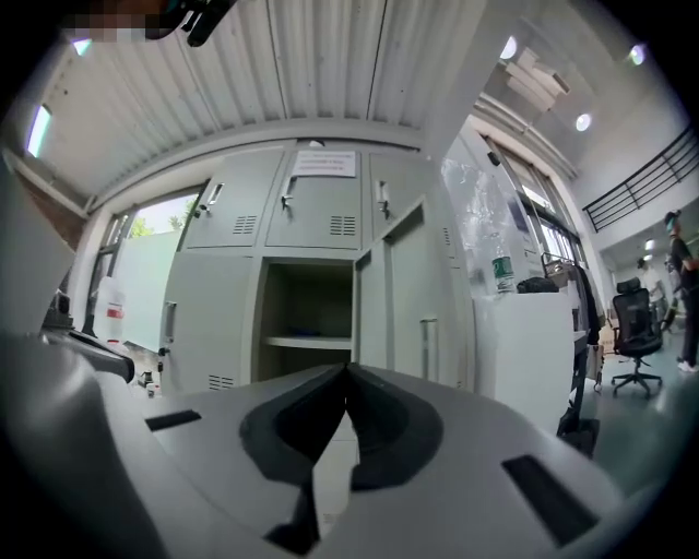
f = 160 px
distance from camera to the surface at x=265, y=312: 421 mm
distance from camera to the surface at x=291, y=262: 427 mm
the white paper notice at x=324, y=164 depth value: 503 mm
camera-nearest of the surface at x=310, y=158 and the surface at x=370, y=326: The surface at x=370, y=326
camera-to-surface at x=347, y=432 distance: 303 mm
distance from the white paper notice at x=324, y=164 to the surface at x=347, y=432: 792 mm
the surface at x=360, y=316 observed depth: 380 mm
